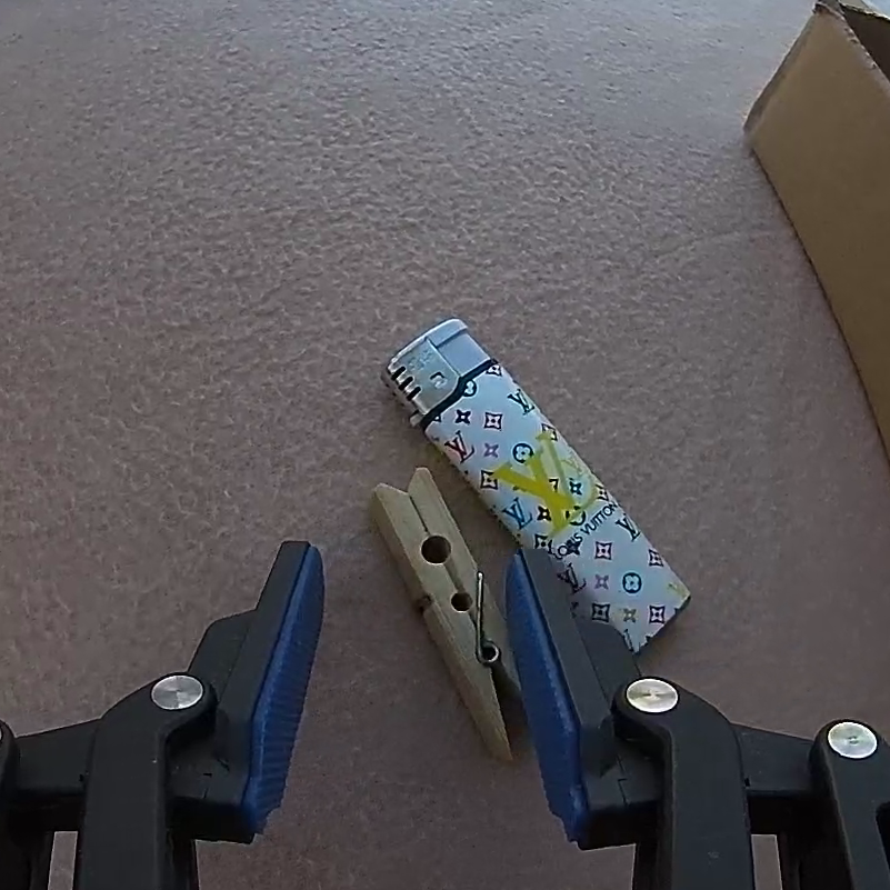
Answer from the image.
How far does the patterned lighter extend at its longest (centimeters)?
8.1 cm
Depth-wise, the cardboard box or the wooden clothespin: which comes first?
the wooden clothespin
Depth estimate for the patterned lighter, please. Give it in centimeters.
14.5 cm
